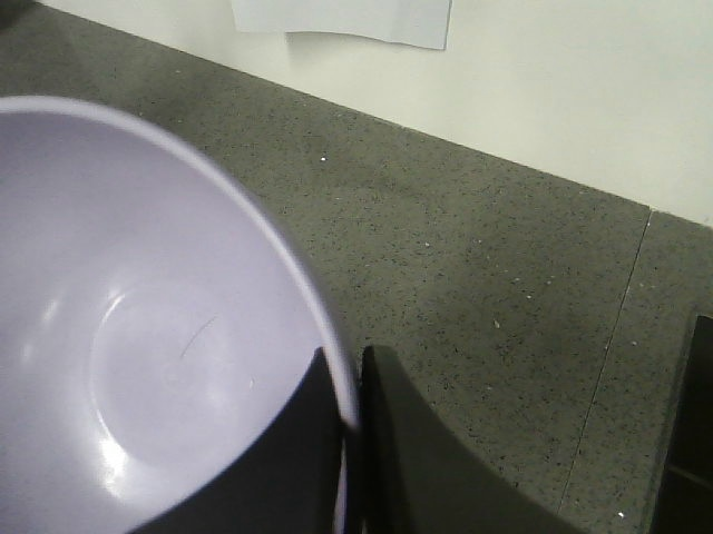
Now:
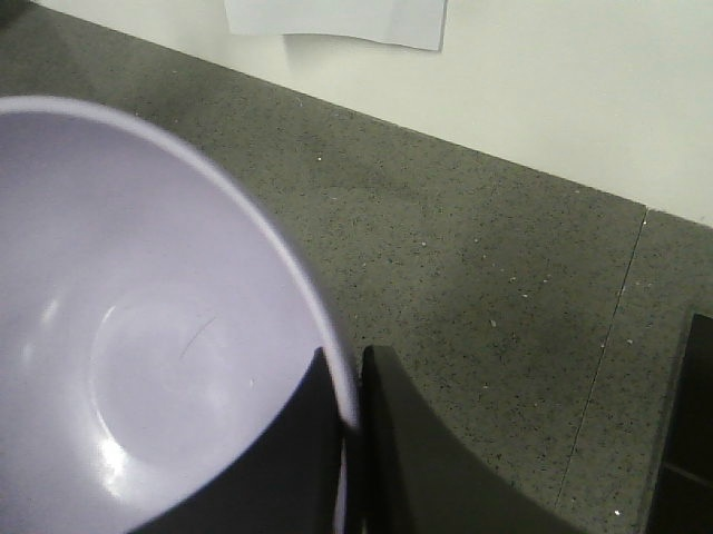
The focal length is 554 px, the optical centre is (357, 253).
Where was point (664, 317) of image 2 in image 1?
[668, 319]
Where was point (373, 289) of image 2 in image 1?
[377, 290]
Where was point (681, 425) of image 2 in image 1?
[685, 427]
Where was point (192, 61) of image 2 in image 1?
[195, 61]
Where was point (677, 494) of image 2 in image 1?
[681, 496]
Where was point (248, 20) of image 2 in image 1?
[253, 20]
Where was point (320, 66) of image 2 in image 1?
[324, 66]
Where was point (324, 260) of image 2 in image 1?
[328, 261]
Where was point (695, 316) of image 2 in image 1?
[699, 318]
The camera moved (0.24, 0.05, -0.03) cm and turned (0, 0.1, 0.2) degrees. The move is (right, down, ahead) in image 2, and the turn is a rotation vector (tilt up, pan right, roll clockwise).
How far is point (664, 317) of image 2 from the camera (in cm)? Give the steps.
Match in image 1: (668, 319)
Lens distortion: small
Corrected for the turn = (668, 319) rotated by (0, -0.1, -0.2) degrees = (667, 318)
Disparity in x = 667 - 664 = 3 px, too small to triangulate
Depth by eye ≈ 50.6 cm
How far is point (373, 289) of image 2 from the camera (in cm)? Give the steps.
Match in image 1: (377, 290)
Lens distortion: small
Corrected for the turn = (377, 290) rotated by (0, -0.1, -0.2) degrees = (376, 290)
Disparity in x = 376 - 373 = 3 px, too small to triangulate
Depth by eye ≈ 53.1 cm
